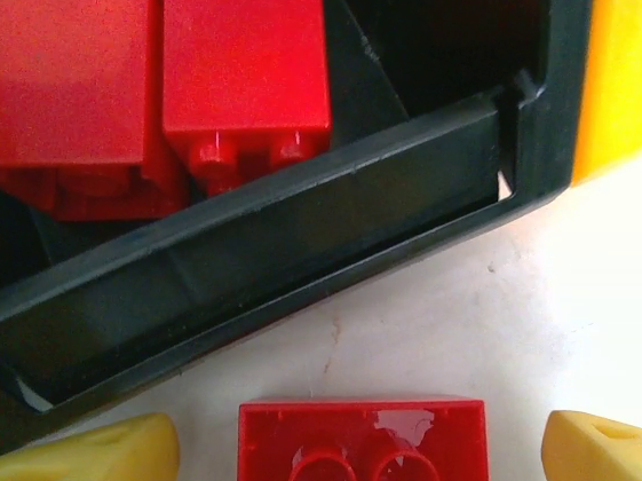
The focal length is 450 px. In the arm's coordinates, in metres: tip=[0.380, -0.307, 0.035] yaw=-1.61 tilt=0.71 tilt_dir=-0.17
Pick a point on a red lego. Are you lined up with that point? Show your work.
Red lego: at (363, 470)
Where the gripper would land if it went straight down: (359, 436)
Offset right in the picture ≈ 0.000 m
Offset up in the picture ≈ -0.006 m
Picture right, in the arm's axes = (cos(yaw), sin(yaw)) = (cos(-1.61), sin(-1.61)) = (-0.039, -0.999)
Picture up, in the arm's axes = (-sin(yaw), cos(yaw)) = (0.999, -0.039)
Move = offset right × picture right + offset up × picture up = 0.000 × (-0.039, -0.999) + (-0.006) × (0.999, -0.039) = (-0.006, 0.000) m
Target = tip + move = (0.380, -0.307) + (-0.006, 0.000) = (0.374, -0.307) m
Distance to move = √((-0.006)² + 0.000²) = 0.006 m
Lined up (within 0.02 m)? 0.006 < 0.02, so yes
